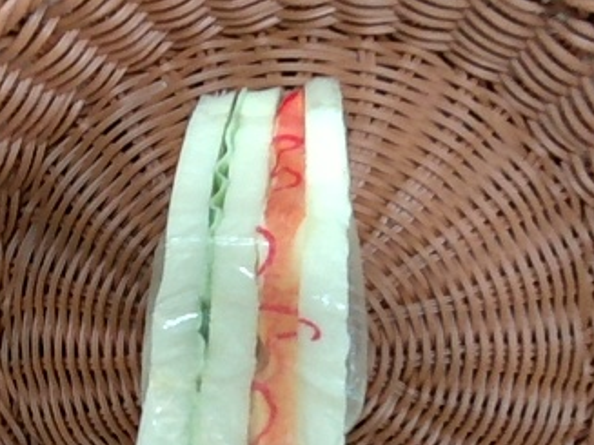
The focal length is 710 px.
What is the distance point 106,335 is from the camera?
0.252 meters

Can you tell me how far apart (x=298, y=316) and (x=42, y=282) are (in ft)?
0.411

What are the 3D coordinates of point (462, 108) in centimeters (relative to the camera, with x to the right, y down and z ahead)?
(5.4, -3.7, 24.8)

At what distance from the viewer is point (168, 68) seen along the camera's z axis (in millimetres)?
244

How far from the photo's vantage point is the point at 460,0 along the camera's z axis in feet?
0.719

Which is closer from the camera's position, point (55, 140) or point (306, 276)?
point (306, 276)

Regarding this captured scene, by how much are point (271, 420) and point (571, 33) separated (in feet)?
0.447

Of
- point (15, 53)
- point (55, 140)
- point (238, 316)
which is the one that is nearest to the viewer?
point (238, 316)

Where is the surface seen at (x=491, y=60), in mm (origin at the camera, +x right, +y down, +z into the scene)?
(60, -50, 237)

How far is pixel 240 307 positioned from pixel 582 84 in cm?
12.6

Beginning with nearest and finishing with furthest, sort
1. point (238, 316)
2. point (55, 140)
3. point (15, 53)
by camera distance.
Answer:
point (238, 316) < point (15, 53) < point (55, 140)

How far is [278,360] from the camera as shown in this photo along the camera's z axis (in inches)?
6.40

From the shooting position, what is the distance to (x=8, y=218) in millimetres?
249

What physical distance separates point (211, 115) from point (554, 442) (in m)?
0.169

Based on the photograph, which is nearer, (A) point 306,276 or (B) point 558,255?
(A) point 306,276

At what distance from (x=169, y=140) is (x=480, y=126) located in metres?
0.105

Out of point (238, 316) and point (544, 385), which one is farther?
point (544, 385)

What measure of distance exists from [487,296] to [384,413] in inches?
2.23

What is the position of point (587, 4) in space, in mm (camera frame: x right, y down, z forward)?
(74, -56, 199)

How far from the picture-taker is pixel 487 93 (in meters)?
0.248

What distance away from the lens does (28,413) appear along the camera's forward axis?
0.259 meters

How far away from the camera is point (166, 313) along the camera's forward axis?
171mm

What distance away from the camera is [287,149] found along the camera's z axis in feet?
0.635
